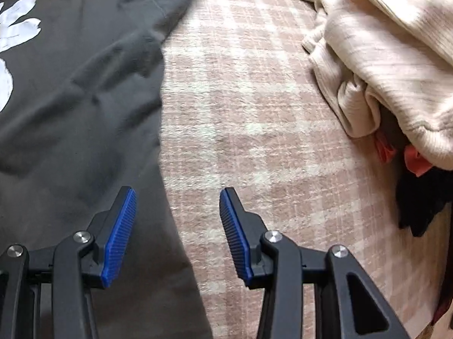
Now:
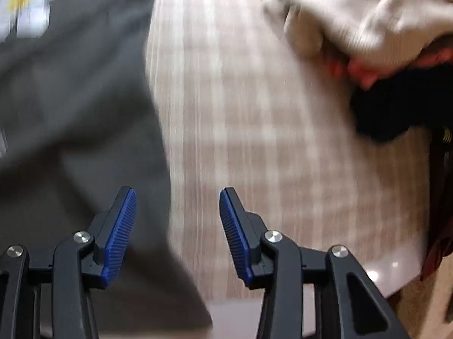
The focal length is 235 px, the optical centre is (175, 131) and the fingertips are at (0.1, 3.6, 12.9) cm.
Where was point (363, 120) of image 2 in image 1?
[405, 211]
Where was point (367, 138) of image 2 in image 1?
[407, 228]
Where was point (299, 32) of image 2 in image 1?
[357, 109]
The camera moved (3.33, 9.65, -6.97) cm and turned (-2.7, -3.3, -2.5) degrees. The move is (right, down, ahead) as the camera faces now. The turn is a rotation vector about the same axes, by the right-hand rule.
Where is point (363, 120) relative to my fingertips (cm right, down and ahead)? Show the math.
Same point in image 1: (405, 211)
Lens distortion: too large to triangulate
Depth ≈ 19.3 cm
Right of the camera ≈ 20.2 cm
Down from the camera ≈ -1.3 cm
From the fingertips = (right, down, depth) − fingertips = (20.2, -1.3, 19.3) − (0.1, 3.6, 12.9) = (20.1, -4.9, 6.4) cm
Between the fingers? no
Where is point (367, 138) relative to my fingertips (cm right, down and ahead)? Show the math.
Same point in image 1: (407, 228)
Lens distortion: too large to triangulate
Depth ≈ 19.5 cm
Right of the camera ≈ 21.2 cm
Down from the camera ≈ 0.7 cm
From the fingertips = (right, down, depth) − fingertips = (21.2, 0.7, 19.5) − (0.1, 3.6, 12.9) = (21.1, -2.9, 6.6) cm
Between the fingers? no
